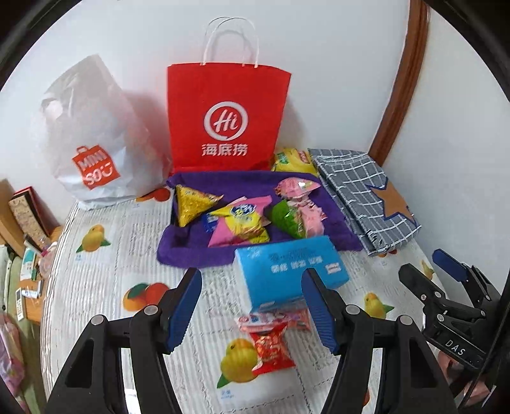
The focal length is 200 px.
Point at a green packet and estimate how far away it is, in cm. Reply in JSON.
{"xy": [286, 217], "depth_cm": 33.3}
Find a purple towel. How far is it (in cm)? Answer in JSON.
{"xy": [190, 255], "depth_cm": 27.6}
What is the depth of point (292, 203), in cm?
38.6
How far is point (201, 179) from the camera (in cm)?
41.4
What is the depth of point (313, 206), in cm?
40.0
